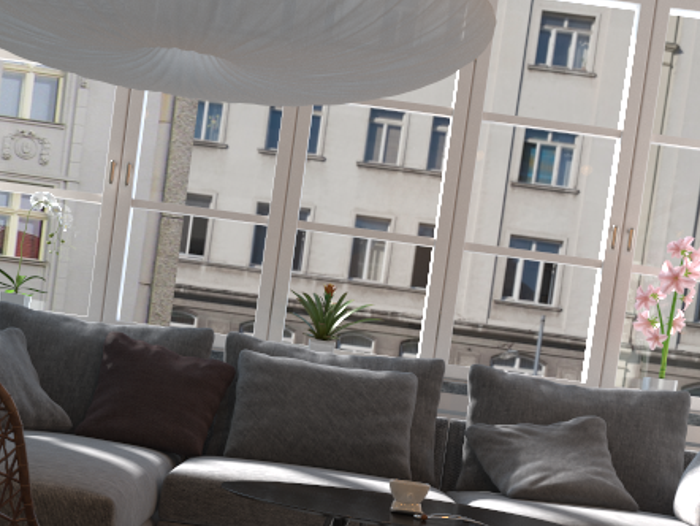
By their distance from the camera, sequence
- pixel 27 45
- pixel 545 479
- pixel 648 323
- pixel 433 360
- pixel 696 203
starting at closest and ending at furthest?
pixel 27 45
pixel 545 479
pixel 433 360
pixel 648 323
pixel 696 203

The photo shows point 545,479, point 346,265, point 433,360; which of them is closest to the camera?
point 545,479

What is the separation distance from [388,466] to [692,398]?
62.9 inches

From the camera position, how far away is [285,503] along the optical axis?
2.93m

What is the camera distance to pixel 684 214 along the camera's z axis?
55.3 meters

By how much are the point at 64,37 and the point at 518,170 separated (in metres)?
57.0

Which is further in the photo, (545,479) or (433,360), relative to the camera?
(433,360)

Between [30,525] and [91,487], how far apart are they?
53.4 inches

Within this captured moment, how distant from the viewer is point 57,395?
497cm

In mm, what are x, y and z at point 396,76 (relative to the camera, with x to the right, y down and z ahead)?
(108, -436, 3444)

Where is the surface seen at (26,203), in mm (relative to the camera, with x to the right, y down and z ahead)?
(-14519, -2662, 63045)

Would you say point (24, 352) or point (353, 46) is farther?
point (24, 352)

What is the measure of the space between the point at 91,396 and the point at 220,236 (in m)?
57.7

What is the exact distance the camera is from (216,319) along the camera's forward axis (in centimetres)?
6201

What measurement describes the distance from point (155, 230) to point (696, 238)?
22803 mm

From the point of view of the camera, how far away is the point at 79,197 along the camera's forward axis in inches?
229

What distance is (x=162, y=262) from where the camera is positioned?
203 ft

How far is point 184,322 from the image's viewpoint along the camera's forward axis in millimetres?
62293

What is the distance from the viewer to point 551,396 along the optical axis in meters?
5.16

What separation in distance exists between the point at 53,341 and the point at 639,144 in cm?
251

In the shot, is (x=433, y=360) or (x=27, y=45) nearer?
(x=27, y=45)

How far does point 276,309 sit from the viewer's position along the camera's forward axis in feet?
19.0

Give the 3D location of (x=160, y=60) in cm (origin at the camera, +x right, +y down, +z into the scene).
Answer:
(-48, -50, 359)
